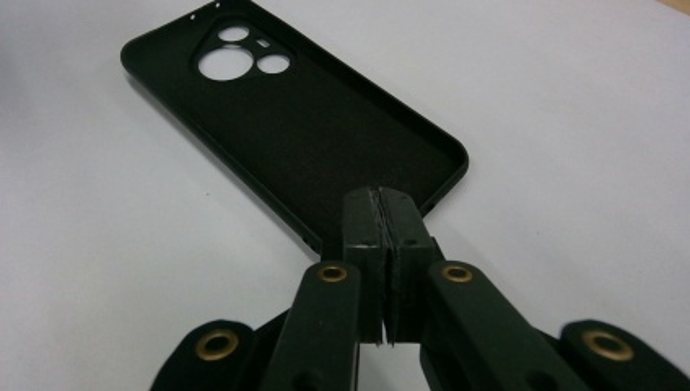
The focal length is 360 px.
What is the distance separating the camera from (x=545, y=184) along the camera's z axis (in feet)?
0.509

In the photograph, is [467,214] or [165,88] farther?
[165,88]

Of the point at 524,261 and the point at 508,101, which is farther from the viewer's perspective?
the point at 508,101

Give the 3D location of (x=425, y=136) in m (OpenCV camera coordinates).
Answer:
(0.038, -0.028, 0.165)

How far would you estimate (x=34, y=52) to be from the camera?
0.188m

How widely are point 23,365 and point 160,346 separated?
4.0cm

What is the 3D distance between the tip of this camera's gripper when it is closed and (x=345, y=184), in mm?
40

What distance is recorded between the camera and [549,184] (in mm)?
155

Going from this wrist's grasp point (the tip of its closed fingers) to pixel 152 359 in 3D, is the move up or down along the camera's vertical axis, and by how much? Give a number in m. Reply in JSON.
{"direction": "down", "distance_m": 0.046}

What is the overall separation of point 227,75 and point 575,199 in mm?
177

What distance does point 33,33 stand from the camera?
19.7 cm

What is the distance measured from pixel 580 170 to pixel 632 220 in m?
0.029

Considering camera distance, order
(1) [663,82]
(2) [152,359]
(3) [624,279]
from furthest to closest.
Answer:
(1) [663,82] > (3) [624,279] > (2) [152,359]

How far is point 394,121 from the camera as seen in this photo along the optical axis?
17.1 cm

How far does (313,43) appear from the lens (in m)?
0.190

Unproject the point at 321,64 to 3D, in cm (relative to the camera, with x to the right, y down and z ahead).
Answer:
(-1.2, -7.0, 18.9)

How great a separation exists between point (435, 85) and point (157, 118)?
140mm

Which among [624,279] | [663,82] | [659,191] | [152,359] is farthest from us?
[663,82]

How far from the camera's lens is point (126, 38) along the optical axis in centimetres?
19.8

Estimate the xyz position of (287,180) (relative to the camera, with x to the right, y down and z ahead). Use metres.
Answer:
(-0.024, -0.006, 0.150)

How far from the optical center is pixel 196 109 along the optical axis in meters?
0.170

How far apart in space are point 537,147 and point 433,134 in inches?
2.02

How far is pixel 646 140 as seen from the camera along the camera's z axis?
17.2cm

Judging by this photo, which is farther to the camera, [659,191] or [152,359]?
[659,191]

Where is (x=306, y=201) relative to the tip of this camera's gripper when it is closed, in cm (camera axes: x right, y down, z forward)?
(-2.4, -0.4, 3.2)

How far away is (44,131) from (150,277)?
95 mm

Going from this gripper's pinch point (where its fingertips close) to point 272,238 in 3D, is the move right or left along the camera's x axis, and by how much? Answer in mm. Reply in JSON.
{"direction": "left", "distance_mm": 36}
